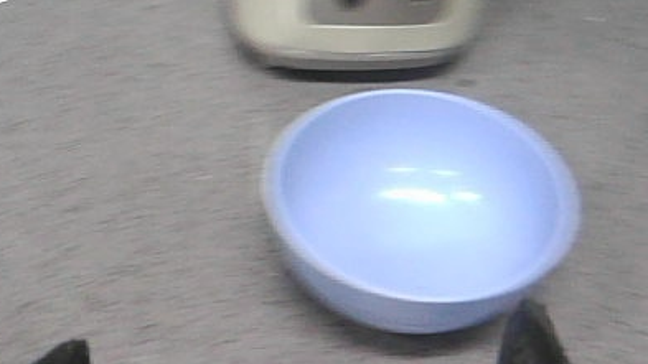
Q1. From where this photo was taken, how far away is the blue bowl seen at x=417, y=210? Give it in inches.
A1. About 15.9 in.

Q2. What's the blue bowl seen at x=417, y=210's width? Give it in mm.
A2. About 132 mm.

